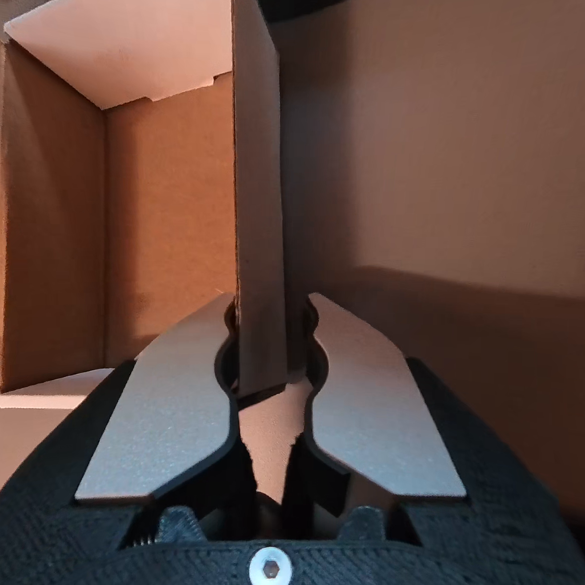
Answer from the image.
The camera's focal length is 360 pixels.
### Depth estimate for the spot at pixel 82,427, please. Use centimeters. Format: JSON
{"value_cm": 7.0}

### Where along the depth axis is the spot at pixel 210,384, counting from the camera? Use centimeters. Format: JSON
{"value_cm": 8.3}

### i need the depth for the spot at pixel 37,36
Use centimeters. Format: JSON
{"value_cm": 15.7}

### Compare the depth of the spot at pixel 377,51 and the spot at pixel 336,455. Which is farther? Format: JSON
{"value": "spot at pixel 377,51"}

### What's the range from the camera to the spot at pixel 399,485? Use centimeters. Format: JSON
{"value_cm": 6.2}

